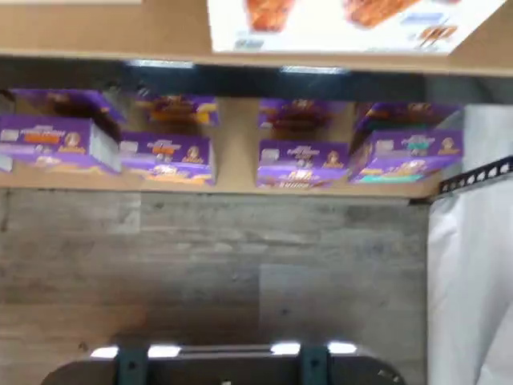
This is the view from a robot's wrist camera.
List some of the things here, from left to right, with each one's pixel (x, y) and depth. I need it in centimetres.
purple snack box: [49, 143]; 73.4 cm
purple snack box: [95, 99]; 79.6 cm
purple snack box: [171, 158]; 73.8 cm
purple snack box: [179, 109]; 85.6 cm
purple snack box: [273, 113]; 85.4 cm
purple snack box: [282, 164]; 74.3 cm
white food box: [321, 26]; 25.3 cm
purple snack box: [369, 116]; 87.1 cm
purple snack box: [411, 156]; 75.4 cm
white plastic sheet: [470, 237]; 95.5 cm

